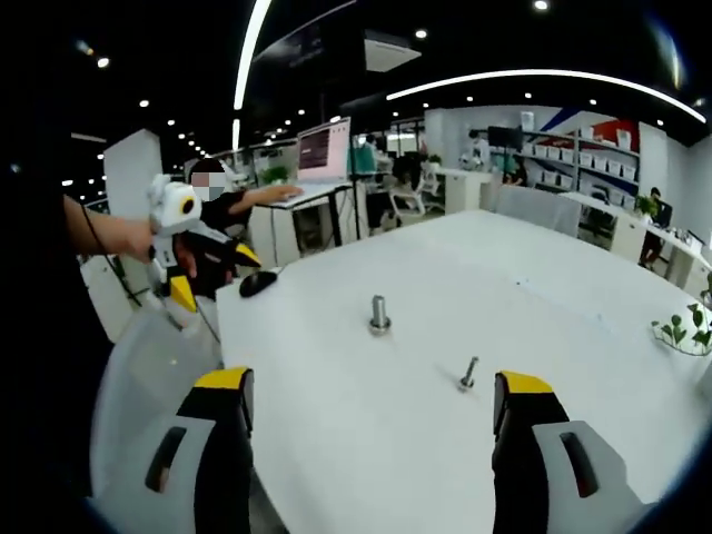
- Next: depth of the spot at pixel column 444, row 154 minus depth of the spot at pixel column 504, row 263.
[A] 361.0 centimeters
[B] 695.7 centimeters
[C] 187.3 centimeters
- A
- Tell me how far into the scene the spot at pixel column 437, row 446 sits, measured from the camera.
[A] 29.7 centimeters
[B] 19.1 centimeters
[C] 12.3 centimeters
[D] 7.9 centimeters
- B
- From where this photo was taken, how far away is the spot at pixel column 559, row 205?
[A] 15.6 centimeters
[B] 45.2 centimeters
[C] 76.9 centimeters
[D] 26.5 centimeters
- C
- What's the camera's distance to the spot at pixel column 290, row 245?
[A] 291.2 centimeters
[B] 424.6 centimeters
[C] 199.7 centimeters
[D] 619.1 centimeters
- C
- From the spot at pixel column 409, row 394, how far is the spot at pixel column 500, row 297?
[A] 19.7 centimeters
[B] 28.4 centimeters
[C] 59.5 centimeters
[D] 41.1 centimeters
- B
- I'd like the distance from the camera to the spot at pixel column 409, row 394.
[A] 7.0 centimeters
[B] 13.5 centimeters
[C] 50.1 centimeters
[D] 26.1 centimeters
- D
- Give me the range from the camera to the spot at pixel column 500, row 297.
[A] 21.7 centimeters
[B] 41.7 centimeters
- B
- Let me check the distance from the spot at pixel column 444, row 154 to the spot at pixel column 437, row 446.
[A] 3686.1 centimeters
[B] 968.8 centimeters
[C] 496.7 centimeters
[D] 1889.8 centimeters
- C
